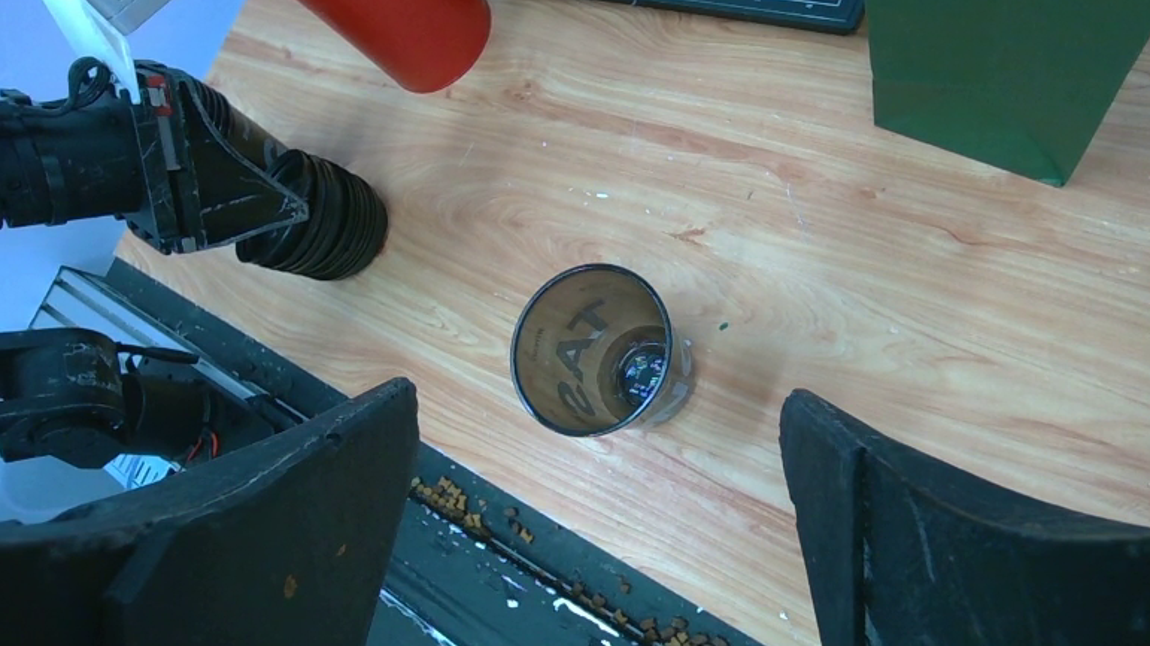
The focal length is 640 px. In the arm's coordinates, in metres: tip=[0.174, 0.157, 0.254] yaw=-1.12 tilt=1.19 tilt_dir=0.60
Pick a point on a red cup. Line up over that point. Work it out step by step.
Red cup: at (407, 8)
Spot straight below the gripper: (768, 458)
Error right in the image ≈ -0.228 m
Error up in the image ≈ 0.325 m
Image right, in the arm's axes = (cos(yaw), sin(yaw)) = (cos(-1.12), sin(-1.12)) = (0.436, -0.900)
Image up, in the arm's axes = (-sin(yaw), cos(yaw)) = (0.900, 0.436)
Move = error right × image right + error up × image up = -0.228 × (0.436, -0.900) + 0.325 × (0.900, 0.436) = (0.193, 0.347) m
Target = tip + move = (0.174, 0.157) + (0.193, 0.347) = (0.367, 0.504) m
Length of the move = √(0.193² + 0.347²) = 0.397 m
Lined up before the move (within 0.02 m)? 0.397 ≥ 0.02, so no
